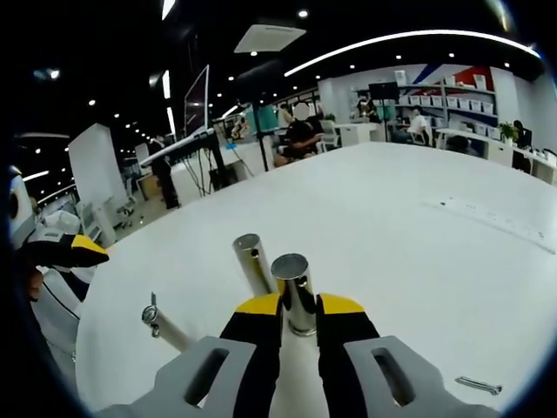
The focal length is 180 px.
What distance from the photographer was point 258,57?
3.016 meters

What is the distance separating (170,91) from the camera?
2.808 meters

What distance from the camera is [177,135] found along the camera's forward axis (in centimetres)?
396.8

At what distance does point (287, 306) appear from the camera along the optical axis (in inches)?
3.95

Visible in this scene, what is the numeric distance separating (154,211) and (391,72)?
6754 millimetres

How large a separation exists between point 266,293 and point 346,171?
379mm

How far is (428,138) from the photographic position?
2.824 m

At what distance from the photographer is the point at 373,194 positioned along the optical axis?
0.293 meters

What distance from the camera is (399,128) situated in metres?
3.692

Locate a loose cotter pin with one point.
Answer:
(478, 383)

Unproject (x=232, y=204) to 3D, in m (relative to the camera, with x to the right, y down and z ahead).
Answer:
(-0.117, -0.018, 0.368)

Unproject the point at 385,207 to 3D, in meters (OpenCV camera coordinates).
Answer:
(0.142, -0.008, 0.247)

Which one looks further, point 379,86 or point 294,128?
point 379,86

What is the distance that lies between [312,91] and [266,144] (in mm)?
4283

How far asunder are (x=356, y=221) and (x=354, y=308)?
0.525 ft

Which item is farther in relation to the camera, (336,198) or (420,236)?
(336,198)

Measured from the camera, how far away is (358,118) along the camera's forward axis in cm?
389.5

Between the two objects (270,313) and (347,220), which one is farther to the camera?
(347,220)
